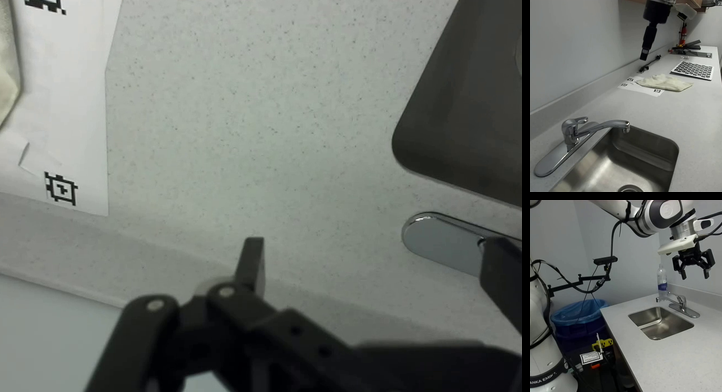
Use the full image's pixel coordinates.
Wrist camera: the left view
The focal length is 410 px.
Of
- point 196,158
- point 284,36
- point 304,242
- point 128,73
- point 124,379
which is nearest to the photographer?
point 124,379

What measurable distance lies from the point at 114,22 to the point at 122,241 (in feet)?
0.874

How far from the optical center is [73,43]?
420 millimetres

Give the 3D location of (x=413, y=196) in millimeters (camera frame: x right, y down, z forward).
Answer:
(173, 0, 449)

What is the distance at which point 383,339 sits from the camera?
0.509 meters

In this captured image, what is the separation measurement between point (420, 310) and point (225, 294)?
49.4 centimetres

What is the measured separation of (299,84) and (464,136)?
286 millimetres

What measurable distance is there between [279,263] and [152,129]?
0.229 meters

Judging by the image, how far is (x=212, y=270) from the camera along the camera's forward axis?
1.752 ft

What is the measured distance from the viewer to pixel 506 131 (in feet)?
1.775

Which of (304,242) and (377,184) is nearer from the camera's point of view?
(377,184)

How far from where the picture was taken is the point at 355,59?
0.382 metres

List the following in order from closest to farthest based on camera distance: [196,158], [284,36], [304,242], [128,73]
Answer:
1. [284,36]
2. [128,73]
3. [196,158]
4. [304,242]

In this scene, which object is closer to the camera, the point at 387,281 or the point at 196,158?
the point at 196,158

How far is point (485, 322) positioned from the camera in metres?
0.527

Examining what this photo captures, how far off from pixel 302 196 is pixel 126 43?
0.241 metres

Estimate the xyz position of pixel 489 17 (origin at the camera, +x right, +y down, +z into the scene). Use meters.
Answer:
(0.278, -0.218, 0.476)

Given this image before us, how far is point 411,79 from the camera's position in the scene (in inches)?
15.11

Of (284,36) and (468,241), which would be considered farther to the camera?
(468,241)

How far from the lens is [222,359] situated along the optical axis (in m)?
0.118

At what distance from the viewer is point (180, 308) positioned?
0.115 meters

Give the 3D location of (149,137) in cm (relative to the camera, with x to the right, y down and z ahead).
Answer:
(-12.4, -6.5, 46.6)

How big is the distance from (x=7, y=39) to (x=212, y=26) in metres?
0.201
